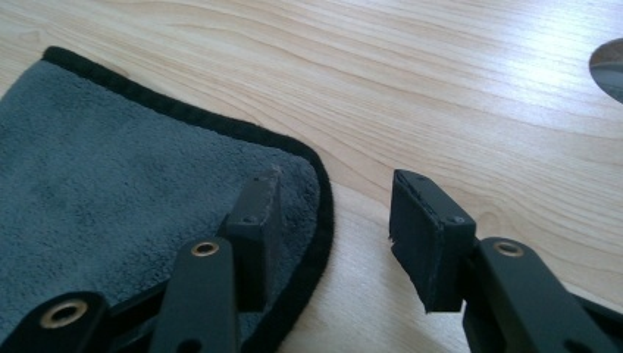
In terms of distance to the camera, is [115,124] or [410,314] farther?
[115,124]

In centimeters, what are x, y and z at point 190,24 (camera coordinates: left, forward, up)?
(8.1, 21.4, 10.2)

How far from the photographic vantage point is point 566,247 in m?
0.115

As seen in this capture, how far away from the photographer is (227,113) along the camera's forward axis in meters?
0.169

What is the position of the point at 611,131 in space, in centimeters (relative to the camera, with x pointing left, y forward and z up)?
(-12.8, 13.5, 1.9)

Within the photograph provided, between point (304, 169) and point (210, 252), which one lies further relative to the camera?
point (304, 169)

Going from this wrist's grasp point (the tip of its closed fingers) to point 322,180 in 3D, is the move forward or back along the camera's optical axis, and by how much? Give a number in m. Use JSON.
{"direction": "forward", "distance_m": 0.029}

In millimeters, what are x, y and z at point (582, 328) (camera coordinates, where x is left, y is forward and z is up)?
(-42, 49, -23)

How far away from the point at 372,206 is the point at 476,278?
0.218 feet

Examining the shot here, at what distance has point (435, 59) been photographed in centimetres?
16.9

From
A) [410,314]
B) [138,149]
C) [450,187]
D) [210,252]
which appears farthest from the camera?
[138,149]

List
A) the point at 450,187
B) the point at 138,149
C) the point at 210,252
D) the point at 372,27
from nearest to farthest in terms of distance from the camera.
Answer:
1. the point at 210,252
2. the point at 450,187
3. the point at 138,149
4. the point at 372,27

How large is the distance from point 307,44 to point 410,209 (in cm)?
13.8

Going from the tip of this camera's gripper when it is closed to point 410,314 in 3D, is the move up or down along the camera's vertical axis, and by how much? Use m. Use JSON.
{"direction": "down", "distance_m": 0.042}

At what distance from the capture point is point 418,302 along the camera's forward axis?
0.370 ft

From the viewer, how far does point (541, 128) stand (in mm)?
140

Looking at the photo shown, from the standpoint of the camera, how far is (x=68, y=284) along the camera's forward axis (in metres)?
0.107

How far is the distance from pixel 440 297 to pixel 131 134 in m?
0.161

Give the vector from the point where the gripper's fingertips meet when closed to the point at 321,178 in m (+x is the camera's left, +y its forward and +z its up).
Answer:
(0.004, 0.029, 0.005)

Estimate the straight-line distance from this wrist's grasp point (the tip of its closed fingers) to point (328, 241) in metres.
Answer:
0.025

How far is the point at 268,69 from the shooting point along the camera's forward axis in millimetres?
182

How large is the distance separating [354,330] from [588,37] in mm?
185

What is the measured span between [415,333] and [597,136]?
4.53 inches

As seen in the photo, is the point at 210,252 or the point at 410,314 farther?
the point at 410,314

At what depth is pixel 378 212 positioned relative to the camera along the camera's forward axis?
13.1 centimetres

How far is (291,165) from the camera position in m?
0.144

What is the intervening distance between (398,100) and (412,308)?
0.096 metres
